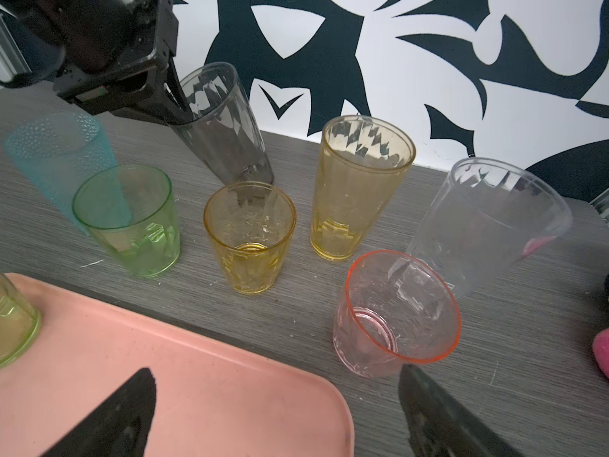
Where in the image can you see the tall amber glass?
[362, 186]

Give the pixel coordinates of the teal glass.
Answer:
(59, 158)

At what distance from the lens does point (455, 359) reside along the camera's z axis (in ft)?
0.894

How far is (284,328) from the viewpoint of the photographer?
0.856 ft

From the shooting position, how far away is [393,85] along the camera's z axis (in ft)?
1.464

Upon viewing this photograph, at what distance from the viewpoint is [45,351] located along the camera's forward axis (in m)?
0.207

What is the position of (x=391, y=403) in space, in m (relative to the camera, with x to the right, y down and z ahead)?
(0.076, 0.147, 0.238)

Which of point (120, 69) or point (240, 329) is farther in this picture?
point (240, 329)

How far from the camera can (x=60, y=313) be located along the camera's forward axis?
0.746 ft

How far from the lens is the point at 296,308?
276 millimetres

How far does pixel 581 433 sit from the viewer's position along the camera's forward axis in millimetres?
252

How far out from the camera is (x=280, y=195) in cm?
24.9

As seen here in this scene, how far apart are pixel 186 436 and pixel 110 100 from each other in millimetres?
257

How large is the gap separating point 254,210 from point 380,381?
199 mm

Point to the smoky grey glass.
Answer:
(223, 127)

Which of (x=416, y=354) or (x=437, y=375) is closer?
(x=416, y=354)

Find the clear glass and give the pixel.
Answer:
(490,221)

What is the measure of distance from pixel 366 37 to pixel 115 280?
47.0 cm

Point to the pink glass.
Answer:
(397, 312)

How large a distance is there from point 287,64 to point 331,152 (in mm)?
308

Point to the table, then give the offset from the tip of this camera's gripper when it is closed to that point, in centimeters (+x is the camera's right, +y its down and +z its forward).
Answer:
[305, 316], offset (1.0, 3.7, 17.9)

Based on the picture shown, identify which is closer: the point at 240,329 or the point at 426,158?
the point at 240,329

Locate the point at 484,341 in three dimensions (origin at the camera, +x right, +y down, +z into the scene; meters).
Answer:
(0.187, 0.112, 0.291)
